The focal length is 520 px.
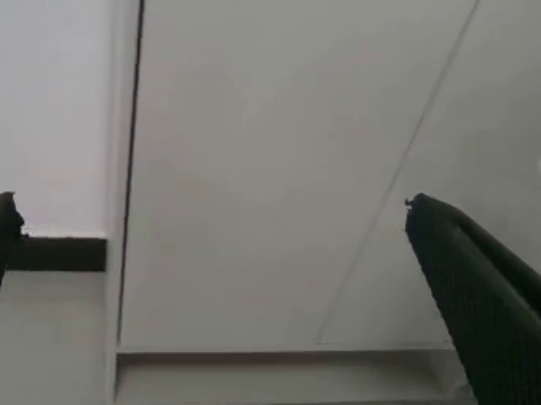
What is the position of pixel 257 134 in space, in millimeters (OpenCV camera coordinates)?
(-13, -58, 459)

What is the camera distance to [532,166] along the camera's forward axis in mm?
577

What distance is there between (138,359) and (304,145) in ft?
1.434

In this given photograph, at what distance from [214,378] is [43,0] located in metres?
0.555

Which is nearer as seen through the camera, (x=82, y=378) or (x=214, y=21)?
(x=214, y=21)

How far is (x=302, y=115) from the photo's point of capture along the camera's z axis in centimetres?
46.2

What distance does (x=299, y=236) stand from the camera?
1.825 feet

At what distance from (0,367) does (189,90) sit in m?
0.526

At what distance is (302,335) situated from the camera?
0.676 metres

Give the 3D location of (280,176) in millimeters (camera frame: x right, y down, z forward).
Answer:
(6, -24, 496)

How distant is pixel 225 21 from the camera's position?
388 mm

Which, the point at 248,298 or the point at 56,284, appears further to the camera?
the point at 56,284

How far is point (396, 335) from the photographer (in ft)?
2.410

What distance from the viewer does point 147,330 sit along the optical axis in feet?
1.927

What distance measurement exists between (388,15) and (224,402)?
544mm

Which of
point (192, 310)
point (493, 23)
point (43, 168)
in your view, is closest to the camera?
point (493, 23)

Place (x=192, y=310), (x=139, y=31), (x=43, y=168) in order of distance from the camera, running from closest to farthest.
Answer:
(x=139, y=31) → (x=192, y=310) → (x=43, y=168)

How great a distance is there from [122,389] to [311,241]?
355mm

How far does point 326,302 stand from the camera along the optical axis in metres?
0.642

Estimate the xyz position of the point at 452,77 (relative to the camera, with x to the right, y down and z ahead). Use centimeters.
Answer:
(15.1, -10.6, 48.5)

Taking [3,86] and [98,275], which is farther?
[98,275]

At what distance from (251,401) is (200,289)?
0.871 feet

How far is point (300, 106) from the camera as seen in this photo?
455 millimetres
